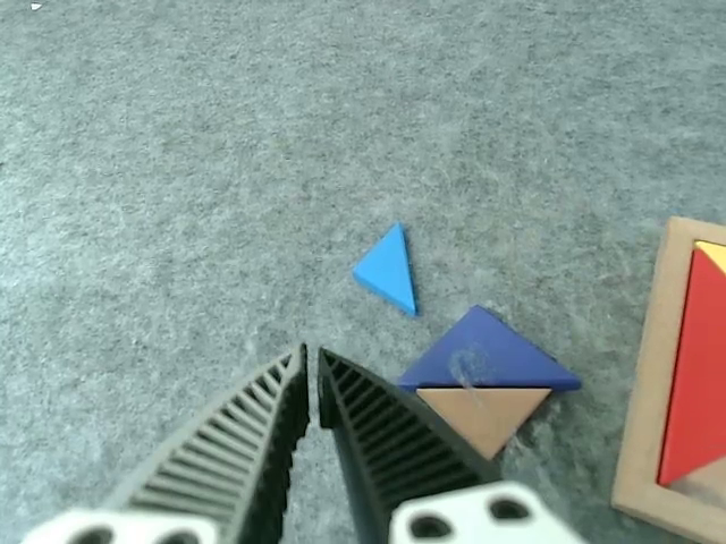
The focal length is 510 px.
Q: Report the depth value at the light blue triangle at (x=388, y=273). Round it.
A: approx. 22 centimetres
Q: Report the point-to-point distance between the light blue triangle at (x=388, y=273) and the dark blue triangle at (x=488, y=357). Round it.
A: approx. 6 centimetres
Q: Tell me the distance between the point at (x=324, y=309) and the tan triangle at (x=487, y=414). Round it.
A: approx. 8 centimetres
